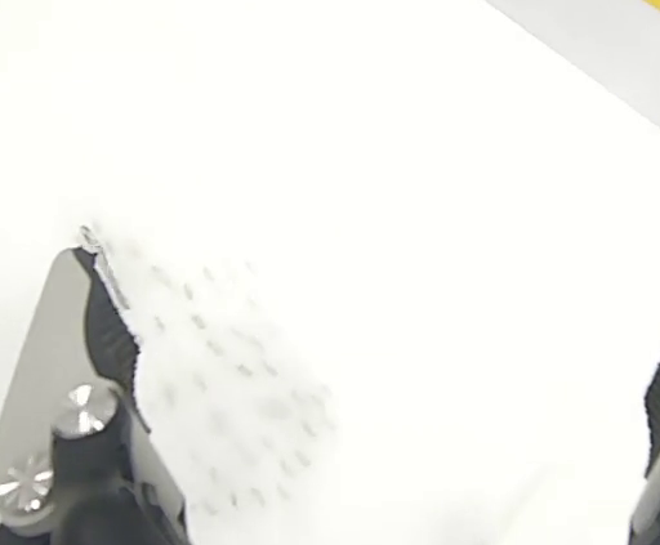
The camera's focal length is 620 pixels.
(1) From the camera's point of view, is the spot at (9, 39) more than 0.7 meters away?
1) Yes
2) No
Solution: 2
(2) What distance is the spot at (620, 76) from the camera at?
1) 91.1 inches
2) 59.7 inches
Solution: 2
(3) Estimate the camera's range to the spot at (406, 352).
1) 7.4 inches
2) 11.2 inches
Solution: 2
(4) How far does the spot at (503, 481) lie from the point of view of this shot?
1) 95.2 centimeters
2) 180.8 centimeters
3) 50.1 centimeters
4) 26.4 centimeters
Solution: 4
